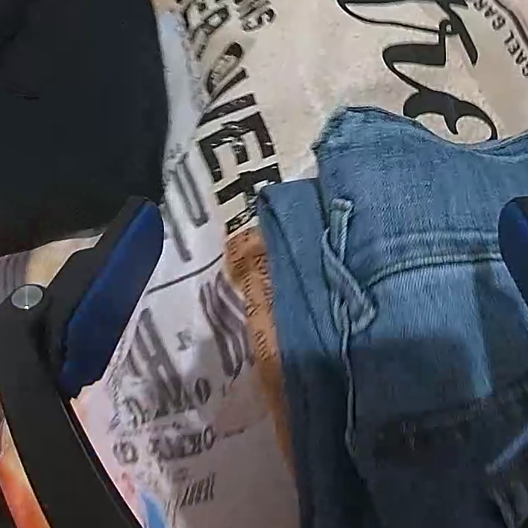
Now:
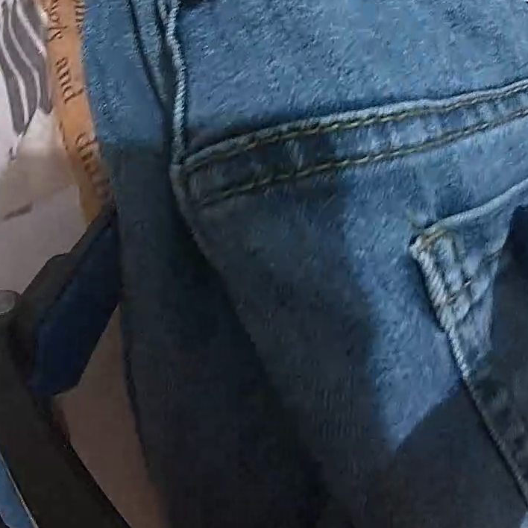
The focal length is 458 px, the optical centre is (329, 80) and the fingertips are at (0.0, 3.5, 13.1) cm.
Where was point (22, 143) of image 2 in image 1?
[233, 383]
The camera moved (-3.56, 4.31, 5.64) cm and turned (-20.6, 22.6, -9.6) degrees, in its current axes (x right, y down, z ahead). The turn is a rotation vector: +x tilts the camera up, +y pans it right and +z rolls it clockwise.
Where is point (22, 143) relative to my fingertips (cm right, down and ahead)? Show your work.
Same point in image 1: (233, 383)
Lens distortion: too large to triangulate
Estimated depth ≈ 13.5 cm
Right of the camera ≈ -10.9 cm
Down from the camera ≈ 2.3 cm
From the fingertips = (right, down, depth) − fingertips = (-10.9, 2.3, 13.5) − (0.0, 3.5, 13.1) = (-10.9, -1.2, 0.4) cm
Is that point where the fingertips would close? no
